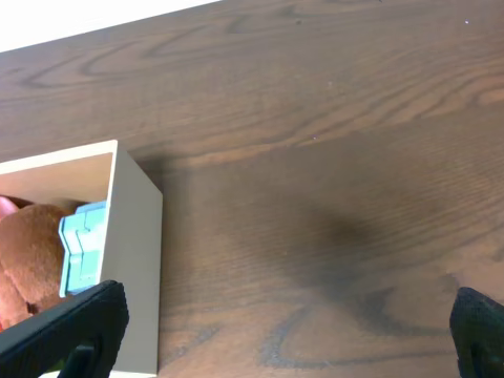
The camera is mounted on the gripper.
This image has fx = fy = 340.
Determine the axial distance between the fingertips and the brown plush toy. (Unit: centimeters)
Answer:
16.0 cm
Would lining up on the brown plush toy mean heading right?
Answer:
No
